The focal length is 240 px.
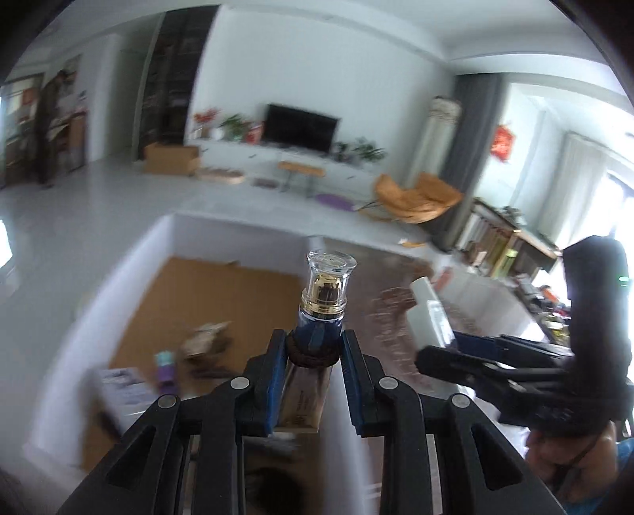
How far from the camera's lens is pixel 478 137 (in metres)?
1.98

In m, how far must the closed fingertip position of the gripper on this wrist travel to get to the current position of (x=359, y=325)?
0.35

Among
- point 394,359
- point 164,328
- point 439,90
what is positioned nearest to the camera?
point 164,328

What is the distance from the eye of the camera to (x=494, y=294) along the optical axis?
762 mm

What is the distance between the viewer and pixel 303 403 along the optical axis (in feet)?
0.35

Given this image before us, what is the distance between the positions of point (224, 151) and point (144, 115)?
1416 mm

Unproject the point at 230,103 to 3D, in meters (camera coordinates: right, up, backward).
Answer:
(-1.006, 2.160, -2.407)

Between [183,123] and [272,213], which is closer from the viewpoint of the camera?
[272,213]

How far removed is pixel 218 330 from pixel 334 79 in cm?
319.5

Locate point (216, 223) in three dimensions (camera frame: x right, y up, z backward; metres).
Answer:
(-0.193, 0.106, -0.465)

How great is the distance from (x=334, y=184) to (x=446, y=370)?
3.02 metres

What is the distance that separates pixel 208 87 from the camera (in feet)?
7.32

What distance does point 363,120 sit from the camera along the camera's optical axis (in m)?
2.59

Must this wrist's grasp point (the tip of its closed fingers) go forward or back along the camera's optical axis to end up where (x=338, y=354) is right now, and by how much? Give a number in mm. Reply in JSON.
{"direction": "back", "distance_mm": 22}

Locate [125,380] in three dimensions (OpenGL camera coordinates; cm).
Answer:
(-20.4, -11.7, -19.2)

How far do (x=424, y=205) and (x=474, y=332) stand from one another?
174.4 centimetres

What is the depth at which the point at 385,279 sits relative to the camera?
0.63 meters

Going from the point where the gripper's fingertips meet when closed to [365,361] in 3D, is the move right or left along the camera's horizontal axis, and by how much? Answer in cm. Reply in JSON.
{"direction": "right", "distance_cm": 2.2}

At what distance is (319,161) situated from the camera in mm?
2745

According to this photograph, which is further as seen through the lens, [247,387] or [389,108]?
[389,108]

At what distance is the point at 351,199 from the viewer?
2.96m

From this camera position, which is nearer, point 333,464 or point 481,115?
point 333,464

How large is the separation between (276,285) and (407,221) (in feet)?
6.51

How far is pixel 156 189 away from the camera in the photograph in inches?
80.72

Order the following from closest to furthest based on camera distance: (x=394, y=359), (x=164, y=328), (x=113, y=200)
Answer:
(x=164, y=328)
(x=394, y=359)
(x=113, y=200)

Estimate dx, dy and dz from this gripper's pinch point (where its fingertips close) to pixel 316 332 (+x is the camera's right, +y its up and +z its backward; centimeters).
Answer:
(0.3, 0.9, 2.5)

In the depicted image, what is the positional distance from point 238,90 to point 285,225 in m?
2.04
